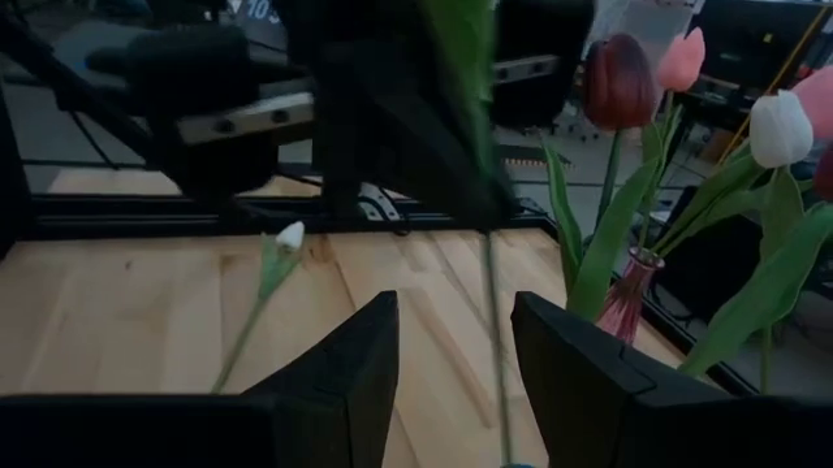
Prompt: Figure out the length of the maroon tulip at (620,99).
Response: 4.3 cm.

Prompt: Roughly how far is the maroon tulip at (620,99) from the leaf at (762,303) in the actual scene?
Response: 11.1 cm.

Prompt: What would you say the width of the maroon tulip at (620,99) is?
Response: 3.0 cm.

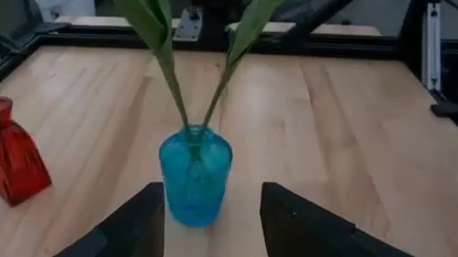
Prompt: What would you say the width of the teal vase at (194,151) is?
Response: 6.2 cm.

